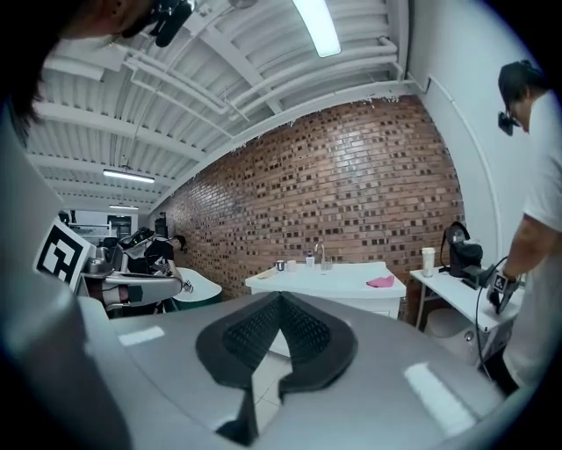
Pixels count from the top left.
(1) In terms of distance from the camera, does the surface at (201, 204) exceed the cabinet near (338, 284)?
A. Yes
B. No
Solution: A
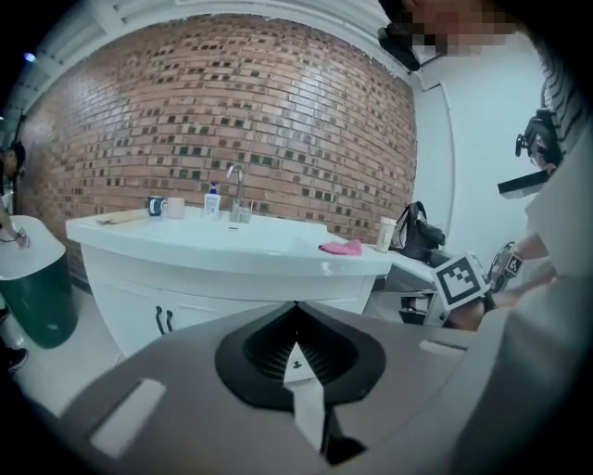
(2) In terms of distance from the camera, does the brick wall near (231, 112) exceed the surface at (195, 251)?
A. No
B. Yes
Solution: B
